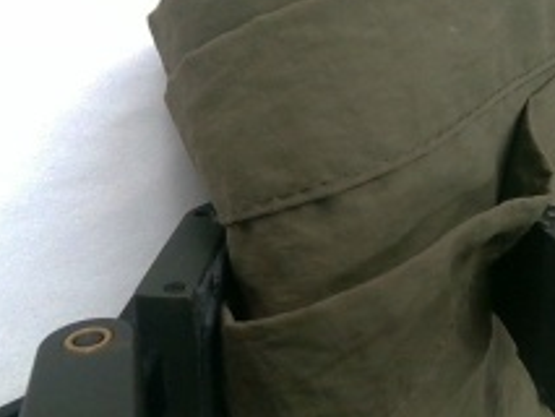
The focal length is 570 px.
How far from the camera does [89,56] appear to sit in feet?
0.366

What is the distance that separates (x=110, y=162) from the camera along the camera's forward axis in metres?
0.108

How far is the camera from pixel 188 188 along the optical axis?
11.2cm

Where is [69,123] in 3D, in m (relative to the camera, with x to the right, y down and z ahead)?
(-0.038, -0.015, 0.107)

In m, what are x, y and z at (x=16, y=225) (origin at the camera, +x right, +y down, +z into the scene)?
(-0.044, 0.003, 0.098)

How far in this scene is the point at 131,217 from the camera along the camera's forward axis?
107 millimetres

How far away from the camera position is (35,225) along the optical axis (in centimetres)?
10.0

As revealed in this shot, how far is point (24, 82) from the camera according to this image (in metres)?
0.105

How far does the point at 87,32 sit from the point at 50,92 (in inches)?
0.58

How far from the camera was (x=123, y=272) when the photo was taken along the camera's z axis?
10.3cm

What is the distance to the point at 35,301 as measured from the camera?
96mm

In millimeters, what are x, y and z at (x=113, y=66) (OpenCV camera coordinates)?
(-31, -27, 113)

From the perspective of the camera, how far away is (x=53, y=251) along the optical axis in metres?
0.100
